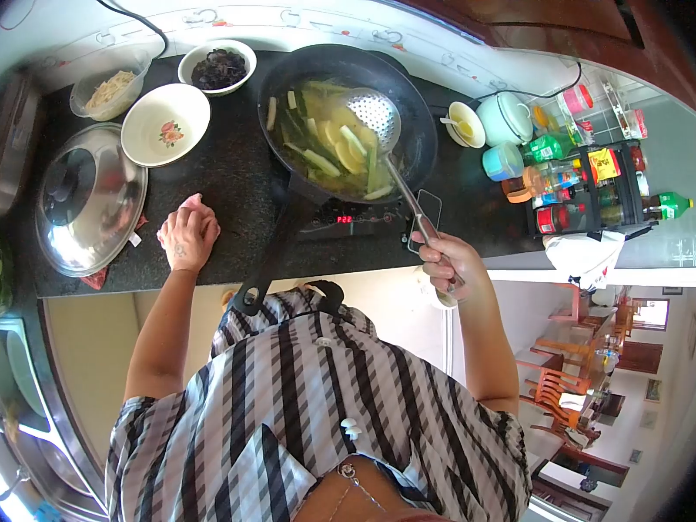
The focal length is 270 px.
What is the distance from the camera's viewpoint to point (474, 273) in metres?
0.345

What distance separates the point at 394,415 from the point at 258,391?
0.114 meters

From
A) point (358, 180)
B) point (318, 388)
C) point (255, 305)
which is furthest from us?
point (358, 180)

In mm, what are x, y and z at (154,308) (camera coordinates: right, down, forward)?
(-301, 74, 332)

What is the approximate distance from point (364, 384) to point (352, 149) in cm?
39.5

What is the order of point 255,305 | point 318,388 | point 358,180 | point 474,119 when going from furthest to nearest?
point 474,119
point 358,180
point 255,305
point 318,388

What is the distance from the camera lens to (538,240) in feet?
2.817

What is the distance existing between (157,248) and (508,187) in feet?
3.311

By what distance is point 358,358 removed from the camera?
245 millimetres

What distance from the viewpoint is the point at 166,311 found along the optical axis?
337 millimetres

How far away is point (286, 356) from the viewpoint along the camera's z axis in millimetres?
220

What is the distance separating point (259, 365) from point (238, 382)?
0.078 ft

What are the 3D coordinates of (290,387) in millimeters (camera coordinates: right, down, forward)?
(-46, 104, 197)

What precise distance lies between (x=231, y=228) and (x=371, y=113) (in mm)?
361

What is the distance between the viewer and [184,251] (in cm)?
39.4

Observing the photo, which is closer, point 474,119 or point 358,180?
point 358,180

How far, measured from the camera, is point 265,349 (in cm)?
21.9

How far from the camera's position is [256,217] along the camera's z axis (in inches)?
19.72

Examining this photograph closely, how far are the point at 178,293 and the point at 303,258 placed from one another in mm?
258

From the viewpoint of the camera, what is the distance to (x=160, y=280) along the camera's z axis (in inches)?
16.41

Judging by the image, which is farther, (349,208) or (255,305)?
(349,208)

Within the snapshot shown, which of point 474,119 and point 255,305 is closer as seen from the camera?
point 255,305

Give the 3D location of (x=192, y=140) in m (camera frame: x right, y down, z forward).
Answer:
(-0.309, -0.246, 0.433)
